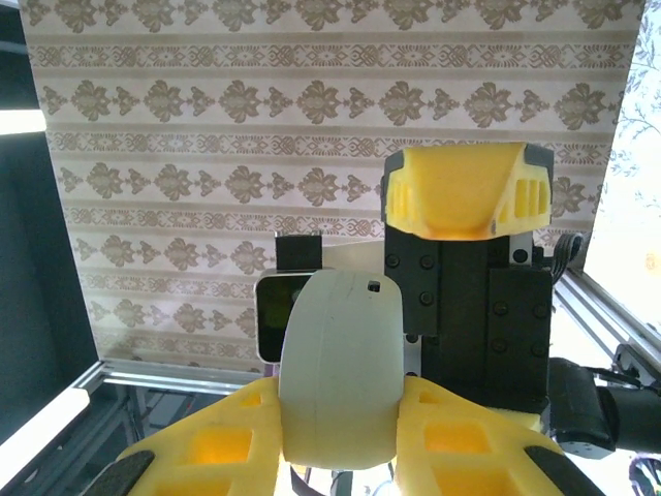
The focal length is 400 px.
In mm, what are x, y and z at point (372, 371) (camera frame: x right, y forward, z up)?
(8, 81, -25)

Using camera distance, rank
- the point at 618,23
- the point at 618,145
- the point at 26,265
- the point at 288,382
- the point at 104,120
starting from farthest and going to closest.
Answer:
the point at 26,265, the point at 104,120, the point at 618,23, the point at 618,145, the point at 288,382

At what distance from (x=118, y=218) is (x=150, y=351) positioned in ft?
0.997

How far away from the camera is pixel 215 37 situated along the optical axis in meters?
0.649

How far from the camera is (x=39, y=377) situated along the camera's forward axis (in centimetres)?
316.5

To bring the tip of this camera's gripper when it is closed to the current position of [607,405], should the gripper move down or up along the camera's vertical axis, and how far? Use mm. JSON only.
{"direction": "down", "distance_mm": 123}

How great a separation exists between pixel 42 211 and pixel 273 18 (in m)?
2.968

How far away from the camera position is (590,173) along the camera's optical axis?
0.642m

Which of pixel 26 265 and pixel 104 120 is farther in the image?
pixel 26 265

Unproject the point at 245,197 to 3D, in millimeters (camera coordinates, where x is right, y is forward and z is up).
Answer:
(-160, 735, 90)

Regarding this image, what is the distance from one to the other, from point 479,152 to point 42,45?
84.8cm

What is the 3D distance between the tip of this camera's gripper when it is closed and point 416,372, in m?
0.099

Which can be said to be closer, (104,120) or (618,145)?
(618,145)

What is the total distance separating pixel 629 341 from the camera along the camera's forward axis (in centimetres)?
48.9

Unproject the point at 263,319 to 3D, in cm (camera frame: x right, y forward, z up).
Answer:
(-3.1, 18.2, -3.2)

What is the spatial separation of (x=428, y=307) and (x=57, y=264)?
351.4cm

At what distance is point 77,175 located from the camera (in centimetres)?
75.8

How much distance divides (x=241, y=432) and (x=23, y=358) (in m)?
3.790

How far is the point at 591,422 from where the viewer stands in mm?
379

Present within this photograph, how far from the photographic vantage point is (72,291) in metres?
3.067

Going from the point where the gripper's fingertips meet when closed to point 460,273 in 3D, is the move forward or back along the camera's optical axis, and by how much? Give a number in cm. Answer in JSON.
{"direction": "forward", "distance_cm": 7.8}

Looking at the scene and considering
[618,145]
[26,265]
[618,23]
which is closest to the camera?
[618,145]

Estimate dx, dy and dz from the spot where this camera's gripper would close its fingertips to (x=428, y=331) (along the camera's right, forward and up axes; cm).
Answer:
(4.0, 8.2, -0.1)

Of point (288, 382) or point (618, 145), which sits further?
point (618, 145)

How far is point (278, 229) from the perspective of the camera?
747 mm

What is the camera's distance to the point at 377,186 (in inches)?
27.43

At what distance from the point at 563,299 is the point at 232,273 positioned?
0.598 meters
